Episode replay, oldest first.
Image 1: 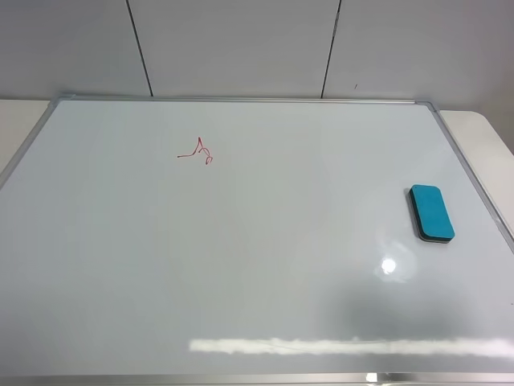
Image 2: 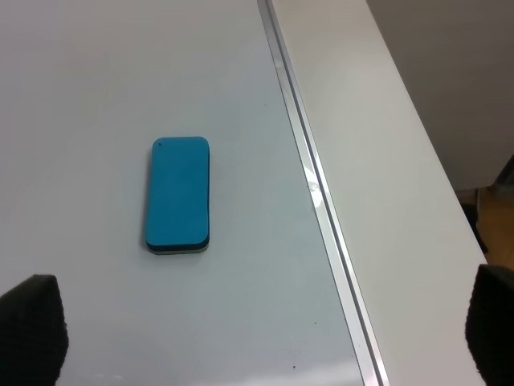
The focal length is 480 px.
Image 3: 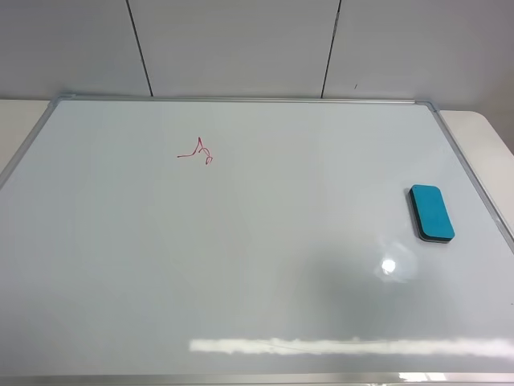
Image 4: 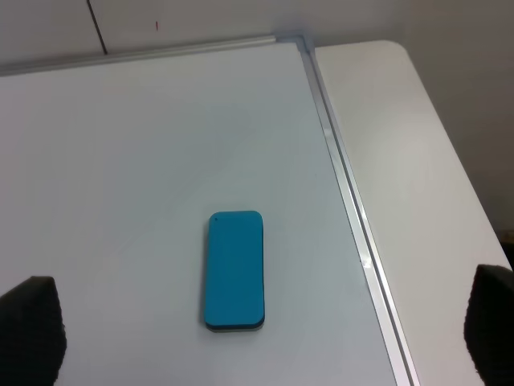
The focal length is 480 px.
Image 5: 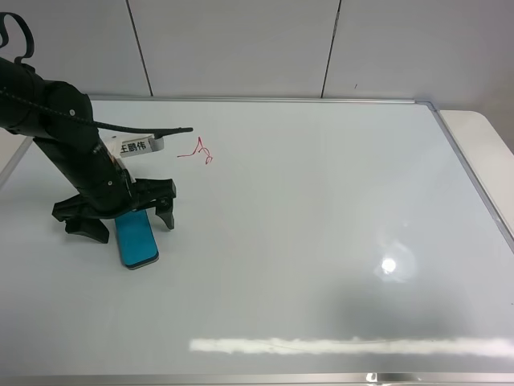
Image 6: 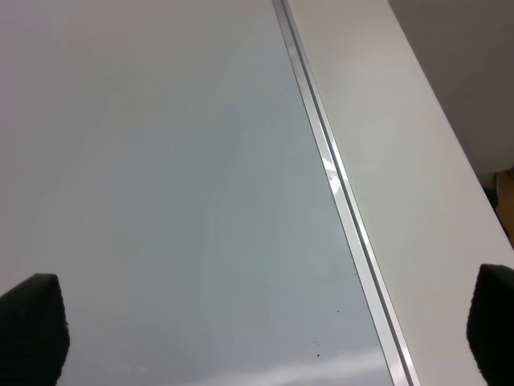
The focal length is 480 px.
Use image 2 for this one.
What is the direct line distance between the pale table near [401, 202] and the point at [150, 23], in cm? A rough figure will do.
~36 centimeters
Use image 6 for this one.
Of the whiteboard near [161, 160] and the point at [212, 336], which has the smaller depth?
It looks like the point at [212, 336] is nearer.
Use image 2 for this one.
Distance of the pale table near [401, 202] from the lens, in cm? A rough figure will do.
About 44 centimeters.
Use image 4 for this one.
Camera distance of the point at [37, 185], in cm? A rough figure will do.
Depth: 52 centimeters.
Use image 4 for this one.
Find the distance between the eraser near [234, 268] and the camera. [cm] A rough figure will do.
The eraser near [234, 268] sits about 44 centimeters away.
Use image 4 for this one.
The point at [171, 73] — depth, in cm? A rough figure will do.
About 64 centimeters.
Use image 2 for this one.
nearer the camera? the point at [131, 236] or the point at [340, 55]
Should be the point at [131, 236].
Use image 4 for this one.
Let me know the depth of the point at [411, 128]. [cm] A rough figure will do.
The depth is 56 centimeters.
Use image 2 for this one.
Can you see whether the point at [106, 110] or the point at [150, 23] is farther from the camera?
My answer is the point at [150, 23].
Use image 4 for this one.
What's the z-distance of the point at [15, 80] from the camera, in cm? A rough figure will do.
65 centimeters or so.
